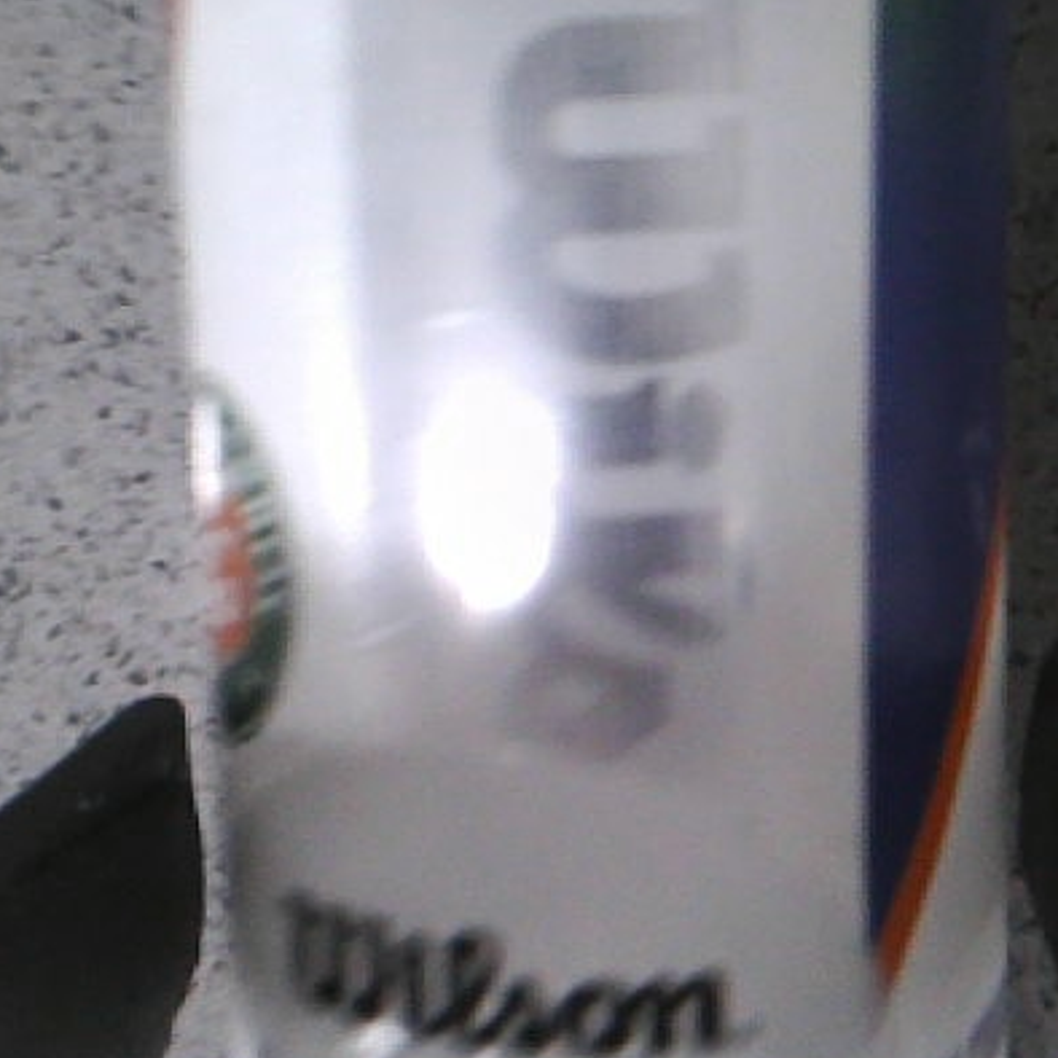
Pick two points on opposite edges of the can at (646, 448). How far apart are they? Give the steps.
Physical size ~ 5.2 cm
Endpoints: (197, 448), (1000, 448)
Size in the image = 1000 - 197 = 803 px
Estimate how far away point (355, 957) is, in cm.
8.2
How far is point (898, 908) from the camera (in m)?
0.084
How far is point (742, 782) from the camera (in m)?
0.079
